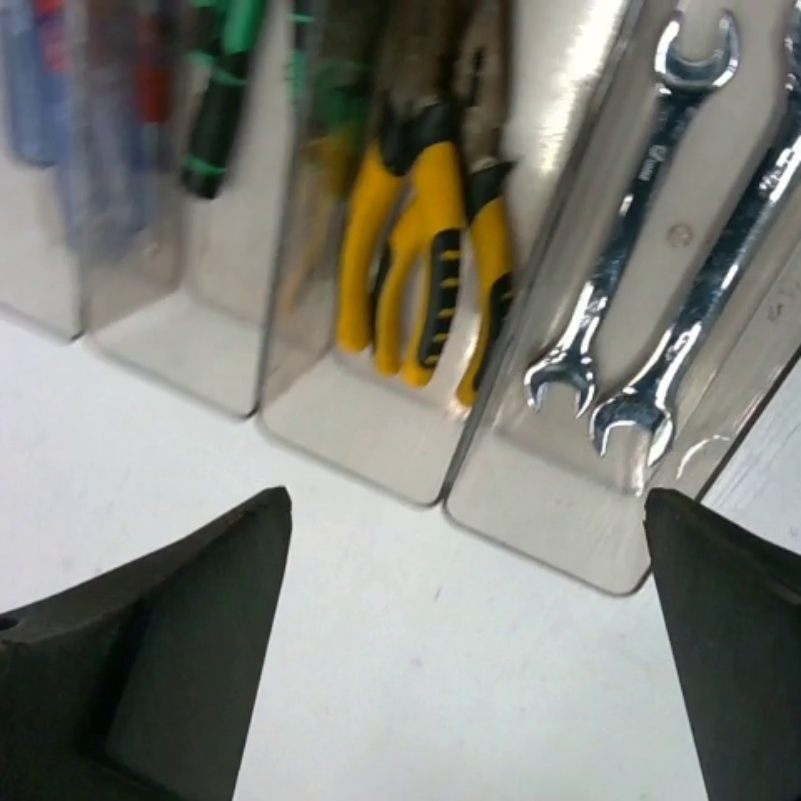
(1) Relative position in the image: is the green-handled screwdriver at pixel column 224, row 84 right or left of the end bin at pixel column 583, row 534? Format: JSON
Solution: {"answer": "left"}
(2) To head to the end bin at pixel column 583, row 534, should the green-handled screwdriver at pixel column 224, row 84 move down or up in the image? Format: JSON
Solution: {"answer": "down"}
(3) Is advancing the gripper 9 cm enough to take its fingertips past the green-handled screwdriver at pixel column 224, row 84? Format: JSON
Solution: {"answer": false}
